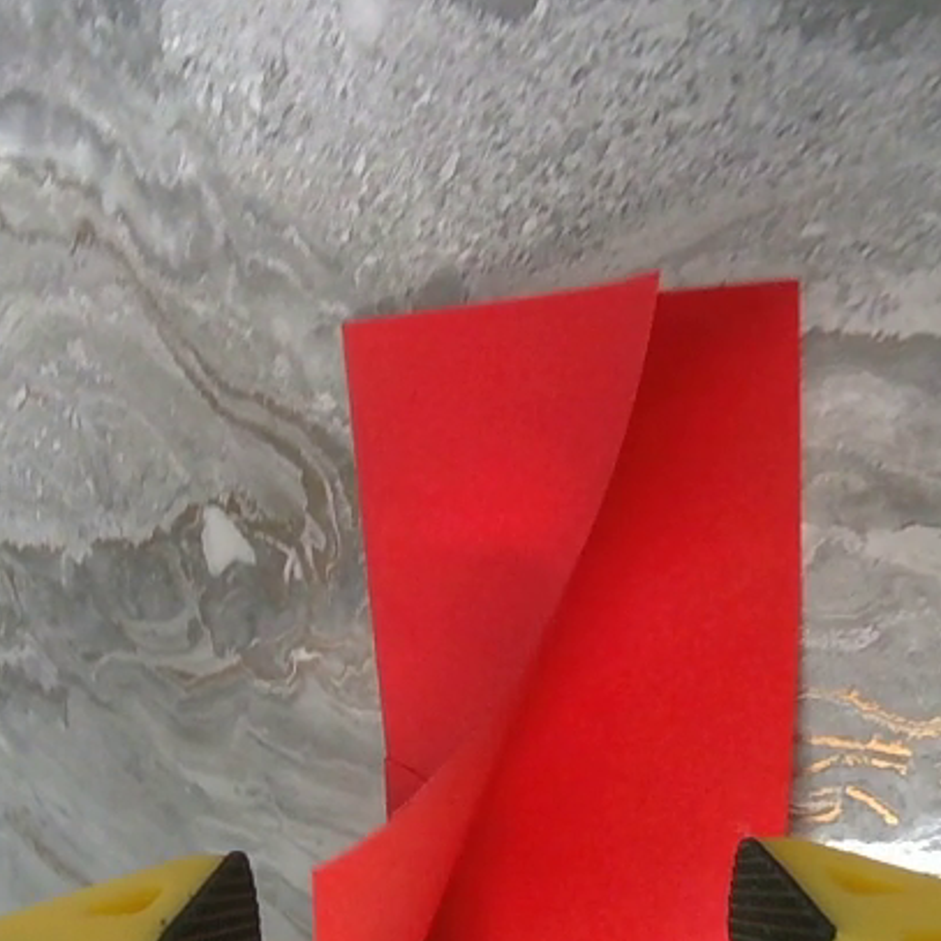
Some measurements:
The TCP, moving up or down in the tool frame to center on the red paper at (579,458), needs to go 2 cm up.
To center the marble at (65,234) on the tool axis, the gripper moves 11 cm left and 4 cm up.
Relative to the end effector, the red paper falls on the right.
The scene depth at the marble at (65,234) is 24 cm.
